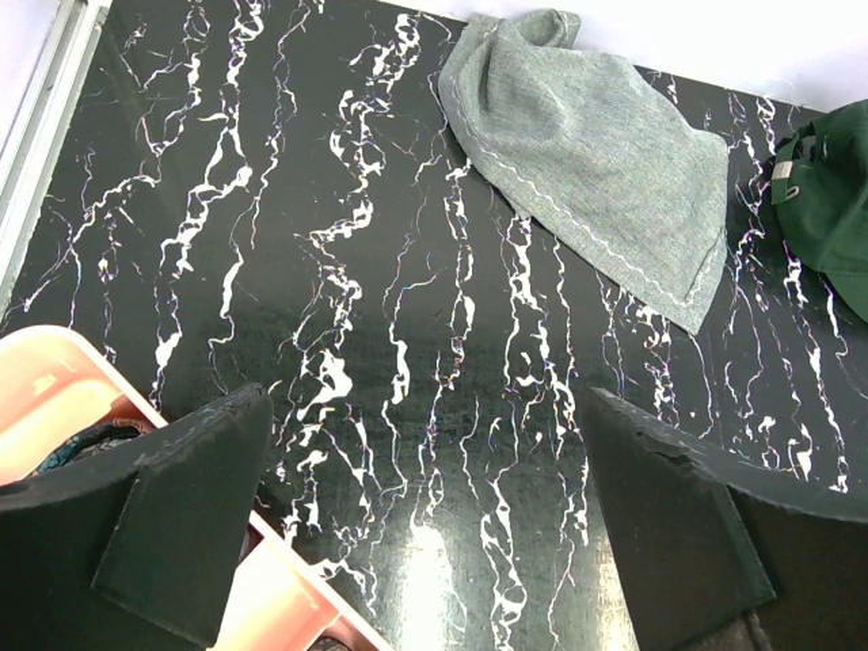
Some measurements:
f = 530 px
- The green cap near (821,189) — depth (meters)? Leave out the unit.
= 0.558
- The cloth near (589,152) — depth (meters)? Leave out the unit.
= 0.478
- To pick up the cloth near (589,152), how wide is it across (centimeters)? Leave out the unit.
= 18.1
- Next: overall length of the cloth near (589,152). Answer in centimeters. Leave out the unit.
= 36.1
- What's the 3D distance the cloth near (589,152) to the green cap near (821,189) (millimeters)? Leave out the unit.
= 284
